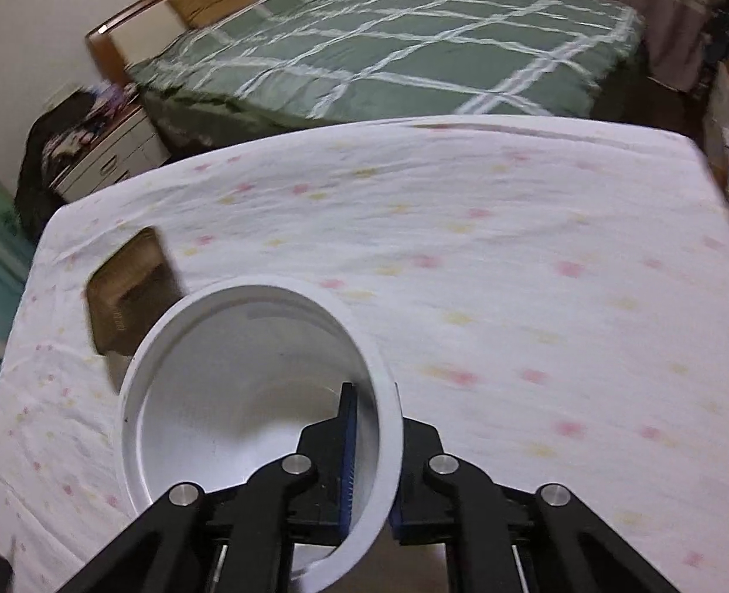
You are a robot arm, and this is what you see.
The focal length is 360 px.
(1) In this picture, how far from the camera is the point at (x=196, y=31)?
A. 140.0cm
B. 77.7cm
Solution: A
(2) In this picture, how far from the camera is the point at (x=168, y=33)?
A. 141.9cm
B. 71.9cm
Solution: A
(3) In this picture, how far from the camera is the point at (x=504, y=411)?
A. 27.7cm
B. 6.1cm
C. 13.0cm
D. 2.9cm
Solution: C
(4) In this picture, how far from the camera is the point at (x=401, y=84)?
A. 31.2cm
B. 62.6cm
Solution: B
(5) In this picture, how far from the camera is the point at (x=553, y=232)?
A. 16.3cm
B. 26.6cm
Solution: A
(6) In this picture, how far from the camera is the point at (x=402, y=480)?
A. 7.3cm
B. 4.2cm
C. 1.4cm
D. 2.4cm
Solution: A
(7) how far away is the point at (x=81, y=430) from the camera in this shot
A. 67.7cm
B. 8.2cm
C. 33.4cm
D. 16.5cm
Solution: D
